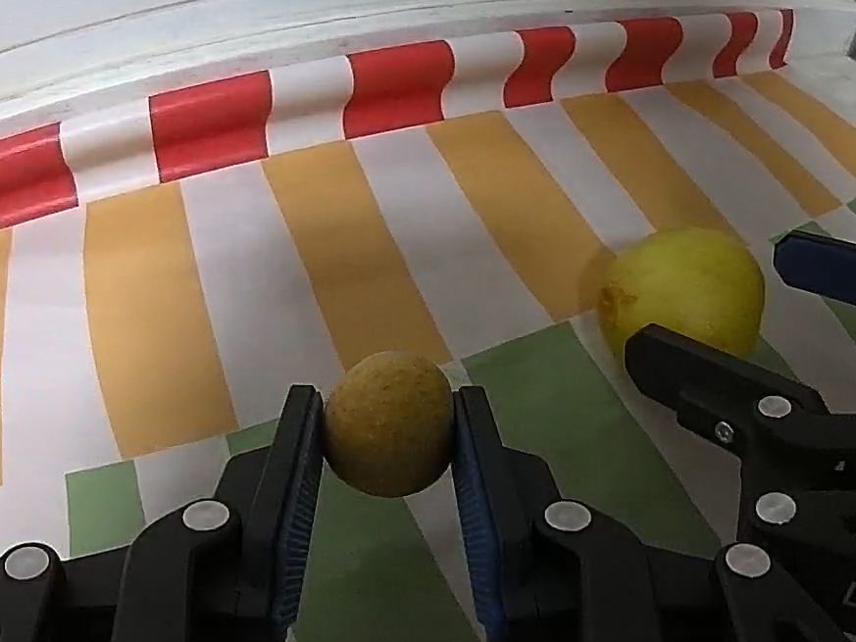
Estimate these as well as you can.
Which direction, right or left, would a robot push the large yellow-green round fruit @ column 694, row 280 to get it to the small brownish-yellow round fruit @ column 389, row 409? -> left
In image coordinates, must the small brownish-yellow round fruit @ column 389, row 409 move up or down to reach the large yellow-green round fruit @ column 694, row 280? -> up
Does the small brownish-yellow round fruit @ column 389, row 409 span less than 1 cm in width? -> no
